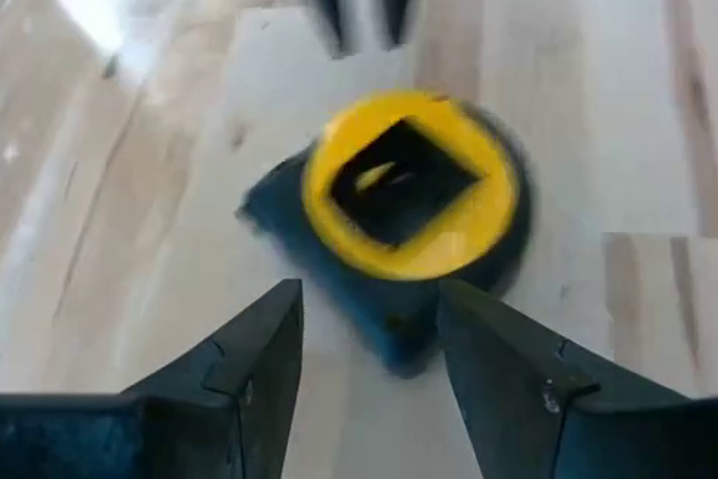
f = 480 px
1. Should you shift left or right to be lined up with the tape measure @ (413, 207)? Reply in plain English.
Relative to the gripper, the tape measure @ (413, 207) is on the right.
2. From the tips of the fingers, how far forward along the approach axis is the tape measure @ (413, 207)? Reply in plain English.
Only counting the approach direction, the tape measure @ (413, 207) is forward of the fingertip plane by 1.3 inches.
